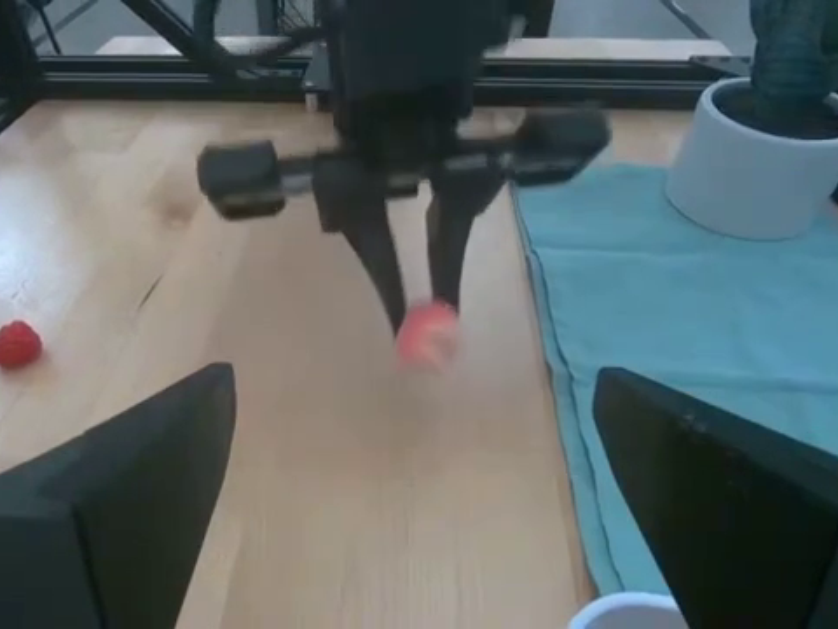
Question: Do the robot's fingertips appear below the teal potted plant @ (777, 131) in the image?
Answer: yes

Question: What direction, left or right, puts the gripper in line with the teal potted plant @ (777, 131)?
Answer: right

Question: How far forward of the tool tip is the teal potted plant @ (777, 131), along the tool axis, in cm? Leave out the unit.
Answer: 28.1

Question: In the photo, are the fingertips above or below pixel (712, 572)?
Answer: above

